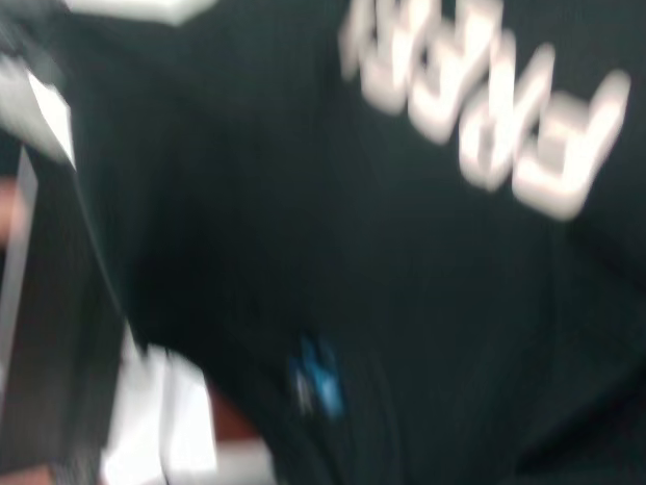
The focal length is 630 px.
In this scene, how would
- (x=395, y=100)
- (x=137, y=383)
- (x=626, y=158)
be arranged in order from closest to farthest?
(x=626, y=158) → (x=395, y=100) → (x=137, y=383)

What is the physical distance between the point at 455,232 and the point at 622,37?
0.366 ft

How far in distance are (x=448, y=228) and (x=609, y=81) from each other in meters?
0.097

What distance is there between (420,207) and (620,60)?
11.3 cm

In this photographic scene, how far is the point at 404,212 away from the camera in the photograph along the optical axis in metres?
0.335

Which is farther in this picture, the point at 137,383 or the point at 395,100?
the point at 137,383

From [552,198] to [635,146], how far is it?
0.129 ft

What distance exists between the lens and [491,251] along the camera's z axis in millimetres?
300

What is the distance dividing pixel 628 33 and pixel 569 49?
0.082 feet

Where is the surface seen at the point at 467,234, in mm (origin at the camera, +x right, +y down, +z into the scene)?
(71, -4, 310)

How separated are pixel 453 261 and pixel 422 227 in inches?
1.00

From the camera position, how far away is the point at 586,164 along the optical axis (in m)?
0.273

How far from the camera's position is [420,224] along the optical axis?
0.327 meters

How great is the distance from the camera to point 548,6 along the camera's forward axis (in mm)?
291

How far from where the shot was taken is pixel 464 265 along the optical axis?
0.308 meters

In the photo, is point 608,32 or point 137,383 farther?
point 137,383

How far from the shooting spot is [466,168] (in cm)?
31.5

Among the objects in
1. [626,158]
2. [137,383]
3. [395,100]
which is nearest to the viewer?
[626,158]

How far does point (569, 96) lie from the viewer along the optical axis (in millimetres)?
281

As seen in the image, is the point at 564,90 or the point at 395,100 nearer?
the point at 564,90

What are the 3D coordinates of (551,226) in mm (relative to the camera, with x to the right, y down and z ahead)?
(102, -7, 283)

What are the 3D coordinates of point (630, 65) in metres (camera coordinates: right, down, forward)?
(0.128, -0.074, 0.263)

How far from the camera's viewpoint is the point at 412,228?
1.083 ft
